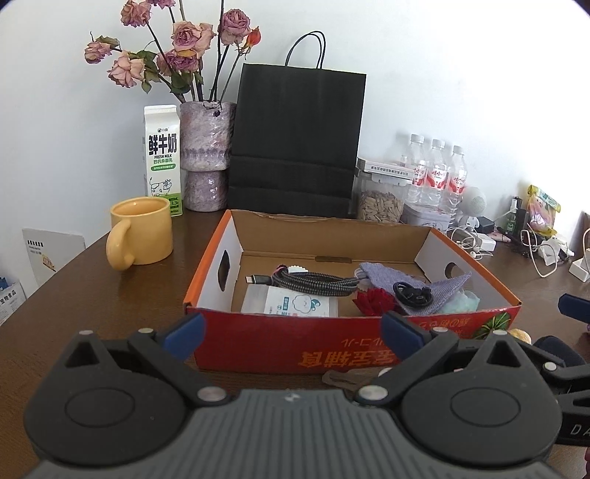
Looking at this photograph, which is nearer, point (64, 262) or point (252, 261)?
point (252, 261)

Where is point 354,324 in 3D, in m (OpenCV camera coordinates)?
(0.045, 0.058, 0.193)

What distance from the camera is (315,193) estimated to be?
1.831 feet

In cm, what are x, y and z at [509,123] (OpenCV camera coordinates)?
(63.3, -36.1, 56.0)

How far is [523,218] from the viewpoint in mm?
609

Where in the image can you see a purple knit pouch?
[413,282]

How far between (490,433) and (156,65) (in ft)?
2.211

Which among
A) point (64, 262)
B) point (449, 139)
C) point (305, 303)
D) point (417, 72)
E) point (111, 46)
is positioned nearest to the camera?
point (305, 303)

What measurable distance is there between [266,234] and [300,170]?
202 mm

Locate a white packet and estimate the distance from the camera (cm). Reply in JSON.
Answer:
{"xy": [291, 304], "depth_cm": 23.5}

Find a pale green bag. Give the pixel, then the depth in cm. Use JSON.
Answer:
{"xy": [461, 300], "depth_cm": 24.8}

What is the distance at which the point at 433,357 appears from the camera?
0.073 m

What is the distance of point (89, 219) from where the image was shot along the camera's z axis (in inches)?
27.86

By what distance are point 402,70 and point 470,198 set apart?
1.212 feet

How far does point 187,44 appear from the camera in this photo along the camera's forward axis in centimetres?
35.3

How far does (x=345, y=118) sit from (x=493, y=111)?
0.484 m

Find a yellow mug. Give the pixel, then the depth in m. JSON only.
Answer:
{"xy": [142, 232], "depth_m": 0.336}

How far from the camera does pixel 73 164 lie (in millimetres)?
634

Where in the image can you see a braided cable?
(313, 282)

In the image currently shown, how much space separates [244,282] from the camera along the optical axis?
347mm

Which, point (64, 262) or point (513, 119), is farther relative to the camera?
point (64, 262)

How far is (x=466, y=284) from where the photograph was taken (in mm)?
313
